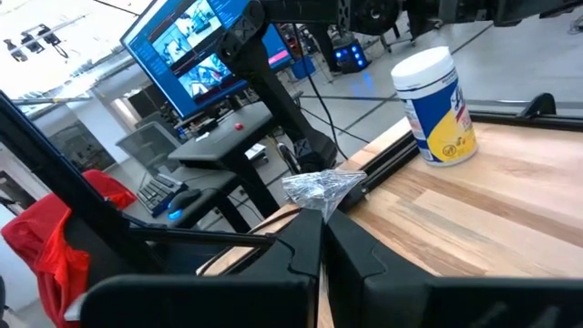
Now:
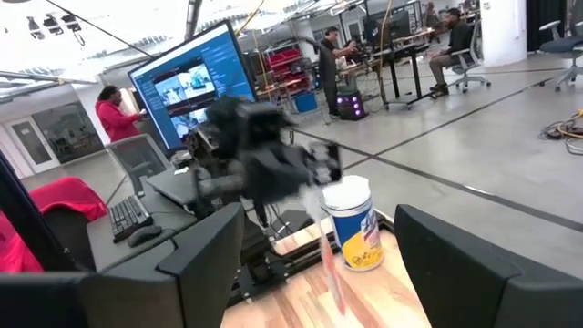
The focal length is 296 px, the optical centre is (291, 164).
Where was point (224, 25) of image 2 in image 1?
out of view
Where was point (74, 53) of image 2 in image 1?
[59, 69]
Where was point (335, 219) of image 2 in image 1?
[416, 102]
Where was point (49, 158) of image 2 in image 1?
hidden
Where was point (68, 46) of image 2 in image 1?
[52, 62]
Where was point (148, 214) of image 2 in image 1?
[180, 182]
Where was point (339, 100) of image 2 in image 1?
[338, 55]
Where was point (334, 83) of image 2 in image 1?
[329, 40]
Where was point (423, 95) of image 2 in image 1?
hidden
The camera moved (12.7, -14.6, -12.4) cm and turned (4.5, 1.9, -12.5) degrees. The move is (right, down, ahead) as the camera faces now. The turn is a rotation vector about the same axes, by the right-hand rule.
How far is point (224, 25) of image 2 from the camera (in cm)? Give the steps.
Match in image 1: out of view, so can't triangulate
Depth by eye ≈ 97.6 cm
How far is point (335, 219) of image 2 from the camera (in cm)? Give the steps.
Match in image 1: (416, 102)
Lens distortion: small
With the camera's turn undone = (416, 102) rotated by (-4.5, -1.9, 12.5) degrees = (411, 153)
Parallax in x = 411 - 335 = 76 px
Pixels from centre = 411 - 291 = 120 px
Depth = (focal length · move right - pixels from centre · move ahead) / parallax = (296 · 12.7 - 120 · (-12.4)) / 76 = (3759.2 - (-1488)) / 76 = 5247.2 / 76 = 69.0 cm
